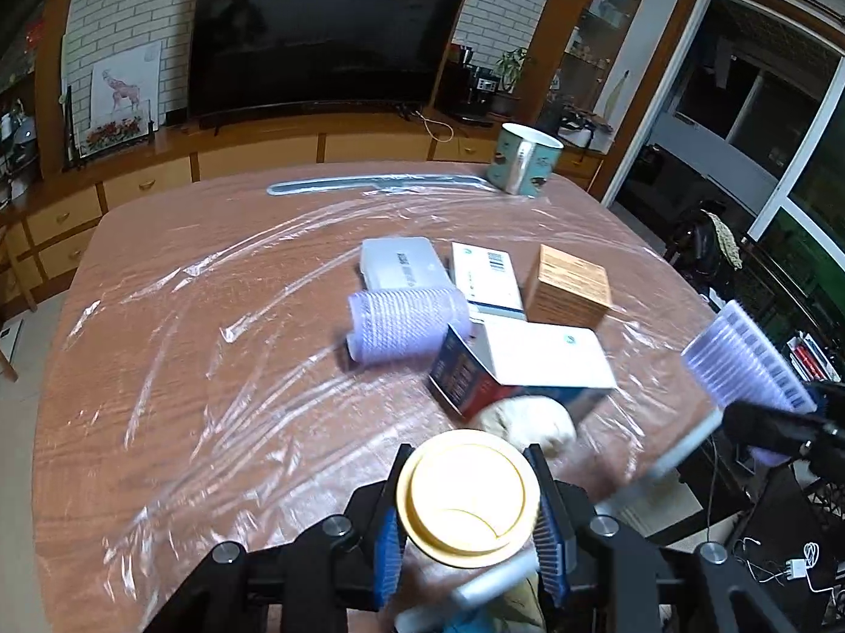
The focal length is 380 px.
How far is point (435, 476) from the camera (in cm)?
8.9
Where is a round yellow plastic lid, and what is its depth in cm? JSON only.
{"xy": [467, 498], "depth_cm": 8.7}
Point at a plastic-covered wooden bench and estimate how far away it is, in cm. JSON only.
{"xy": [230, 347], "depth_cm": 20.2}
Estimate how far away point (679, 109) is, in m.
2.754
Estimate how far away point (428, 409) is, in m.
0.217
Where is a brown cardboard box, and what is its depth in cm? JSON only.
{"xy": [568, 286], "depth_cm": 25.4}
